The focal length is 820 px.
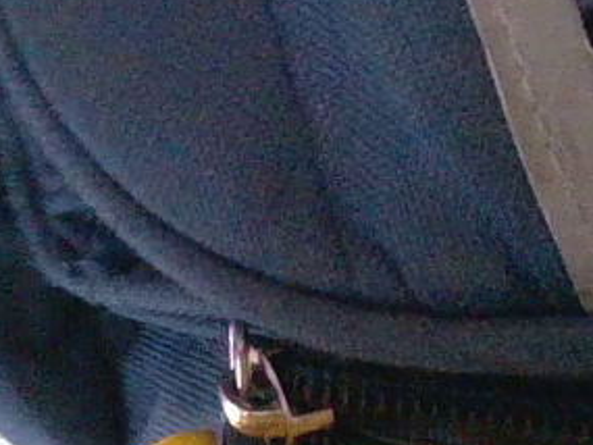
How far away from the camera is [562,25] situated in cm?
6.8

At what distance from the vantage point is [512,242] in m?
0.072

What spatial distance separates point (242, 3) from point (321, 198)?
0.074 feet

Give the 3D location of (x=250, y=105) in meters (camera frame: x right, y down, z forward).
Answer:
(-0.005, -0.012, 0.082)

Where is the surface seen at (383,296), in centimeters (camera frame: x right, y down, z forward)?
(0.8, 0.7, 7.6)

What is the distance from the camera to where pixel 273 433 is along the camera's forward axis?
0.078 metres

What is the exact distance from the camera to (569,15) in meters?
0.068

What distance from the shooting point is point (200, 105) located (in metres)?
0.083

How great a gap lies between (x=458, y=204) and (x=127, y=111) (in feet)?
0.112

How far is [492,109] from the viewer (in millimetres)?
71

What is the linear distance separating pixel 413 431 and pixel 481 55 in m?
0.035

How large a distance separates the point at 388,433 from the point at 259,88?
36 millimetres

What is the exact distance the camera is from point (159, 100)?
0.271 ft

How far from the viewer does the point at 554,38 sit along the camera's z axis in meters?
0.069

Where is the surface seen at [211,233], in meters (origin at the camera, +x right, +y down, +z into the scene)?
(-0.008, 0.001, 0.079)

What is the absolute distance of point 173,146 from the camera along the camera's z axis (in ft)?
0.267
